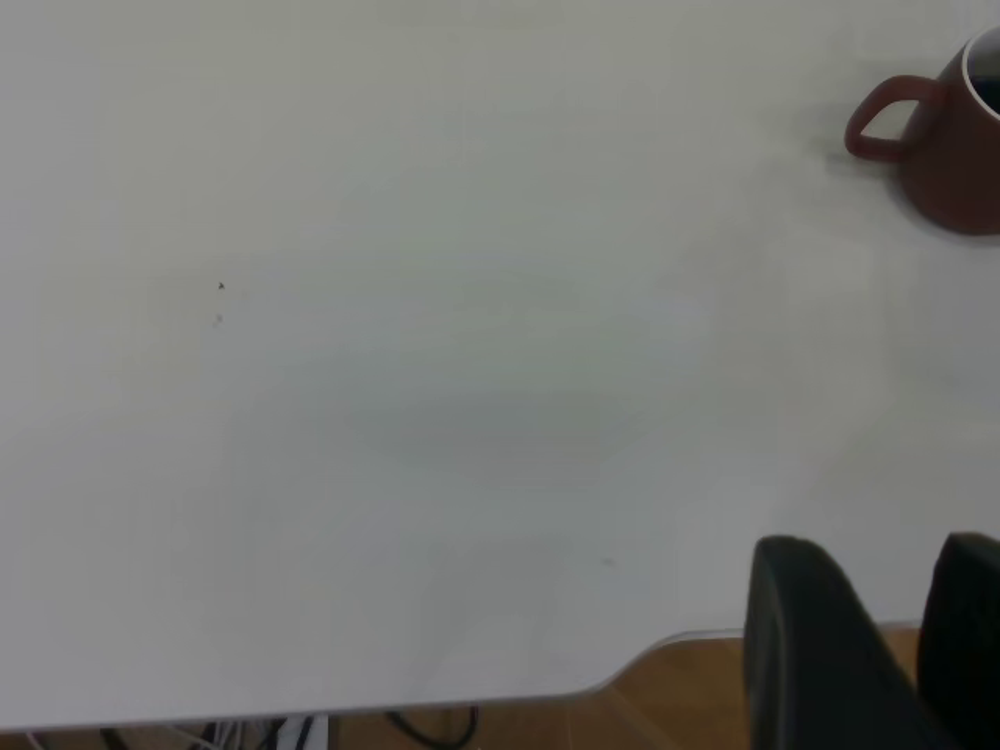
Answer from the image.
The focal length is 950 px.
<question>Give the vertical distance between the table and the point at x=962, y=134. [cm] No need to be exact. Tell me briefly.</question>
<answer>Its height is 6cm.</answer>
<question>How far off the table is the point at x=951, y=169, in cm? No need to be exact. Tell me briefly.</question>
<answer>Its height is 4cm.</answer>
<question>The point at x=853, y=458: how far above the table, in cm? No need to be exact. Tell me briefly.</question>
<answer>Its height is 0cm.</answer>
